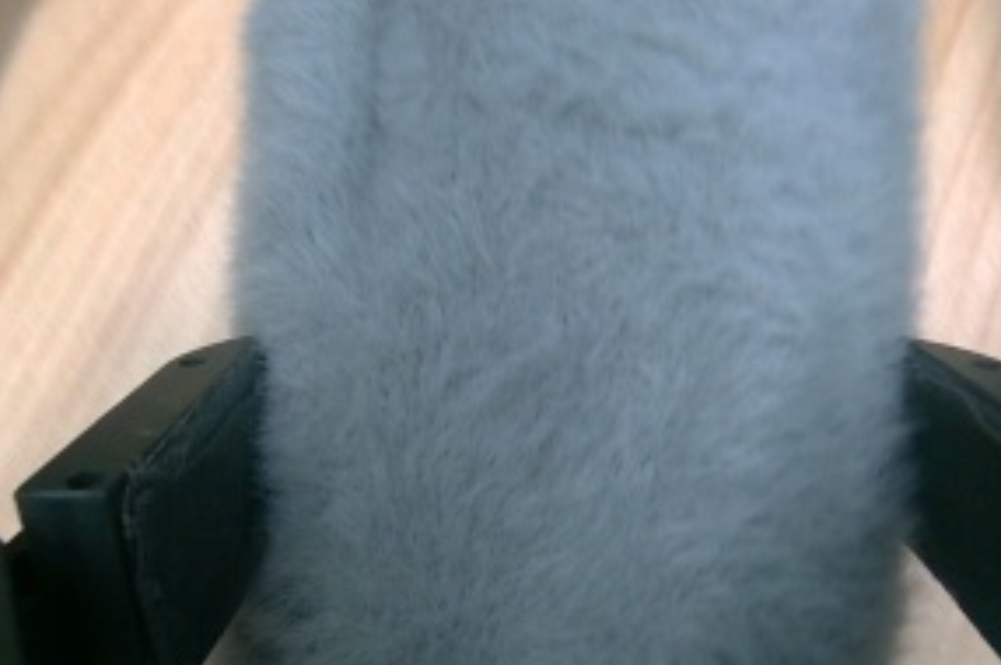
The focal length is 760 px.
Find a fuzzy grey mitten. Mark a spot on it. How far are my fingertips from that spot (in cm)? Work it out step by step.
Where the fingertips would meet: pixel (593, 409), depth ≈ 11.2 cm
Fuzzy grey mitten: pixel (579, 176), depth ≈ 10.8 cm
Ahead = object depth - fingertip depth = 10.8 - 11.2 = -0.4 cm
Right of the fingertips ≈ -0.2 cm
Down from the fingertips ≈ -3.3 cm
Straight-line distance = sqrt(ahead^2 + right^2 + down^2) = sqrt((-0.4)^2 + (-0.2)^2 + (-3.3)^2) = 3.3 cm
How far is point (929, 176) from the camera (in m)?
0.12
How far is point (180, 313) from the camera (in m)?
0.12
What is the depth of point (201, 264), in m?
0.12
